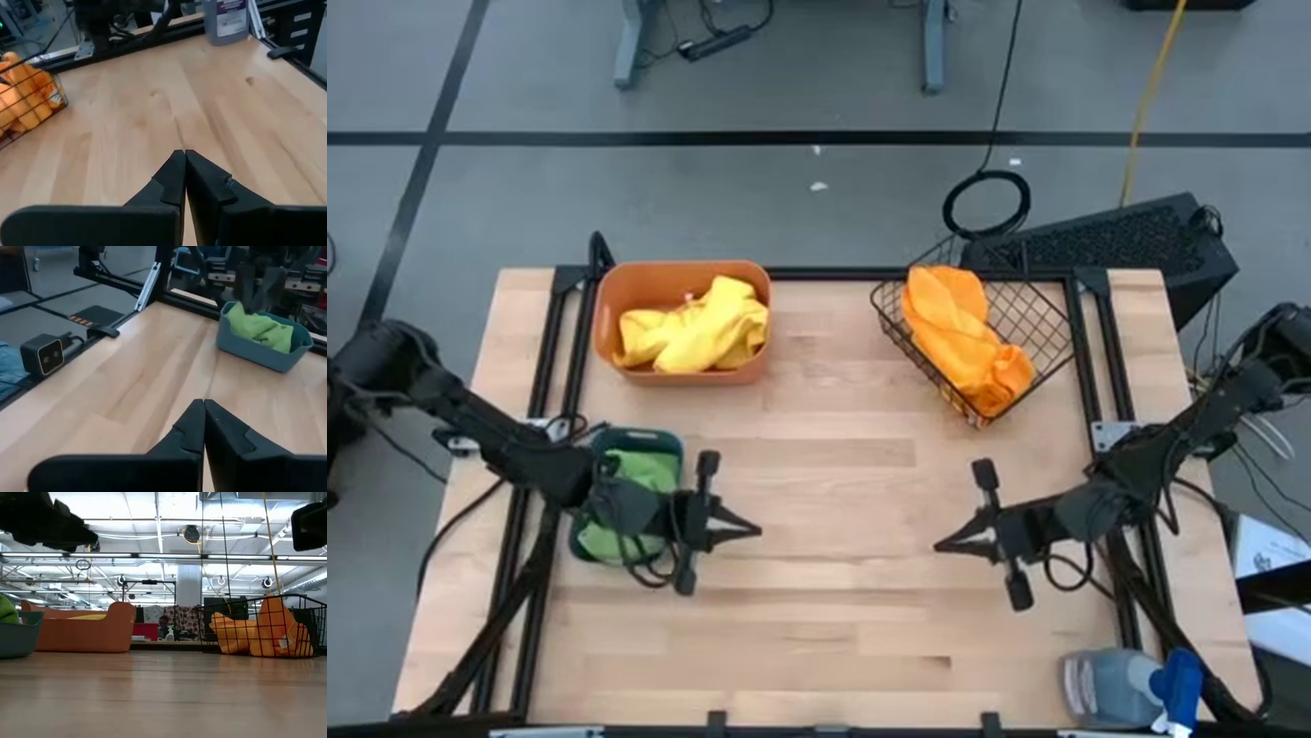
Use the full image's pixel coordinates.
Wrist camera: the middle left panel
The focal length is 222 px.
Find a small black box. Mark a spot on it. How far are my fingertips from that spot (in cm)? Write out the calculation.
Where the fingertips would meet: pixel (204, 407), depth: about 10.9 cm
Small black box: pixel (48, 353), depth: about 29.8 cm
Ahead = object depth - fingertip depth = 29.8 - 10.9 = 18.9 cm
Right of the fingertips: about -19.3 cm
Down from the fingertips: about -4.2 cm
Distance = sqrt(ahead^2 + right^2 + down^2) = sqrt(18.9^2 + (-19.3)^2 + (-4.2)^2) = 27.3 cm
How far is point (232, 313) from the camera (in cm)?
49.0
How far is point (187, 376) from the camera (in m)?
0.393
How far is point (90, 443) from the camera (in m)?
0.245
